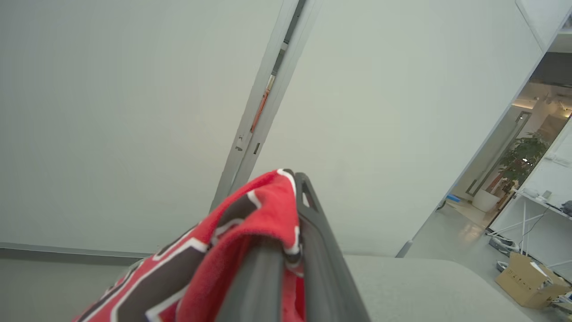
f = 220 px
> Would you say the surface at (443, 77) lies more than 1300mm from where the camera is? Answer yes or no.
no
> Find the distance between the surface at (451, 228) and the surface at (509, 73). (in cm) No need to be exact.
Straight line: 212cm.
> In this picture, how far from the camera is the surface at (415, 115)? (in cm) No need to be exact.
It's 76cm away.
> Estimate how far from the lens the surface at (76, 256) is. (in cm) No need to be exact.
Roughly 59cm from the viewpoint.
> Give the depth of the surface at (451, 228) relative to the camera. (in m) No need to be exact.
Roughly 2.38m.
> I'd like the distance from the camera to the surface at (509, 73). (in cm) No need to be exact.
Roughly 83cm.
